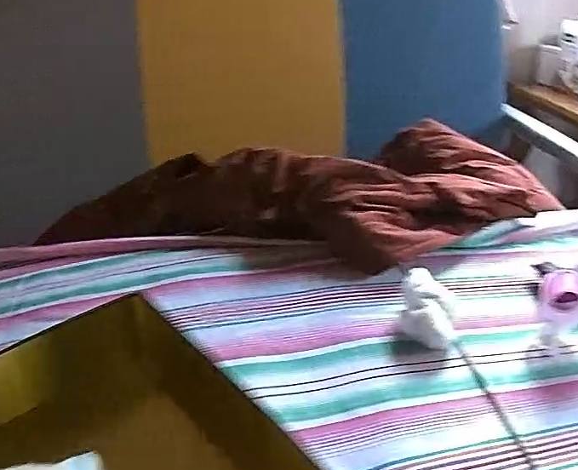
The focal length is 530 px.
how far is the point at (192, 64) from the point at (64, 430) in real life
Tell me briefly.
Around 78.4 centimeters, point to point.
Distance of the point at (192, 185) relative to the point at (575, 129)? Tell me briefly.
About 98.6 centimeters, straight-line.
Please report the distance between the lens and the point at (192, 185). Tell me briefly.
Its depth is about 54.0 centimeters.
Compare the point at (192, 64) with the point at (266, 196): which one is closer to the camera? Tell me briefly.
The nearer one is the point at (266, 196).
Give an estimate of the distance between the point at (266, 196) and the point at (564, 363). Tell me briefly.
I'd say 29.9 centimeters.
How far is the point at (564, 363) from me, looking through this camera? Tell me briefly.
Approximately 34.7 centimeters.
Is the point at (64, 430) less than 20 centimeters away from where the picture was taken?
no
